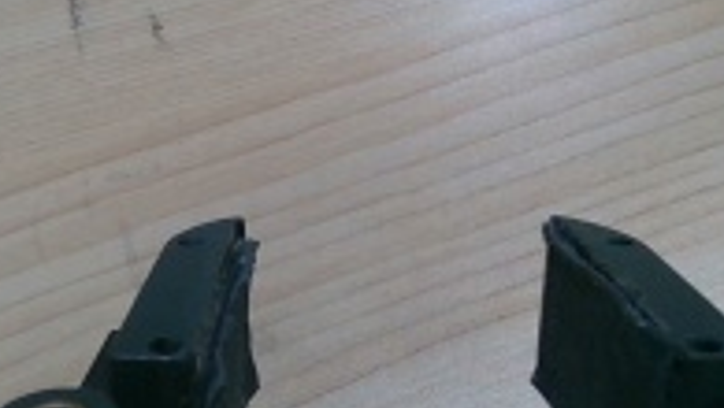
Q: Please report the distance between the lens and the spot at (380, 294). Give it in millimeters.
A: 165 mm.
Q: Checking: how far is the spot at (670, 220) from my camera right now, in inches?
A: 6.9 in.
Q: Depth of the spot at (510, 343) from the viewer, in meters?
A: 0.158 m.
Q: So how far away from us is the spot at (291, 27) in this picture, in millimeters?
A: 216 mm.
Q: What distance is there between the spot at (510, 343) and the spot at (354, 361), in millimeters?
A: 30 mm.
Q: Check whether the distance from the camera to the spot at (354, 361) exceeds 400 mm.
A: No.
